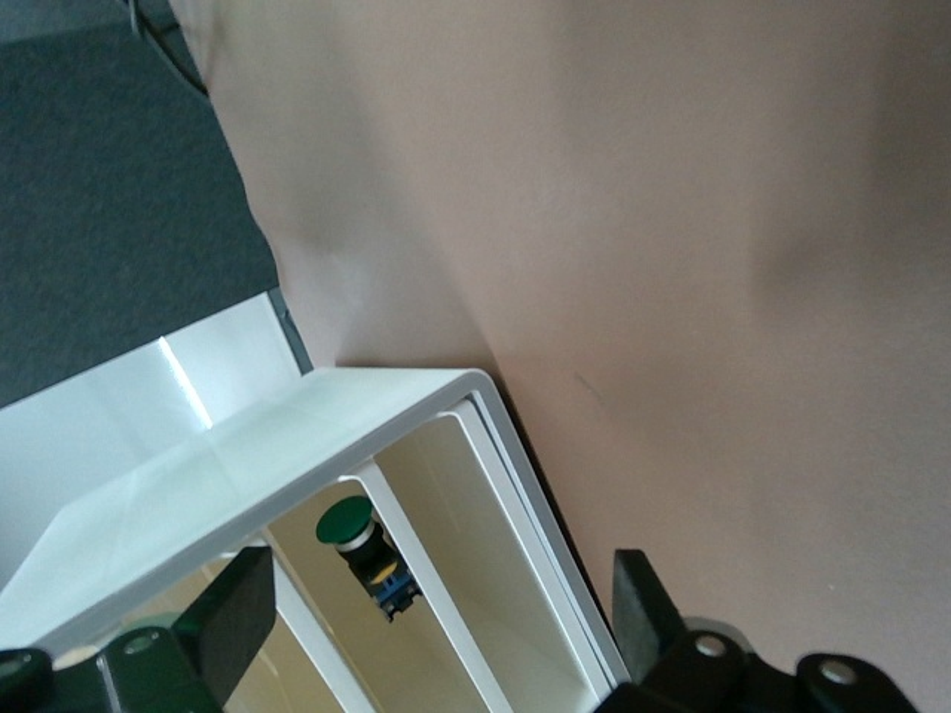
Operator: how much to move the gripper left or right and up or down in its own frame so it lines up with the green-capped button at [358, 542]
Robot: Left by 65 mm, down by 65 mm
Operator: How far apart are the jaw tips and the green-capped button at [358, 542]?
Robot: Around 206 mm
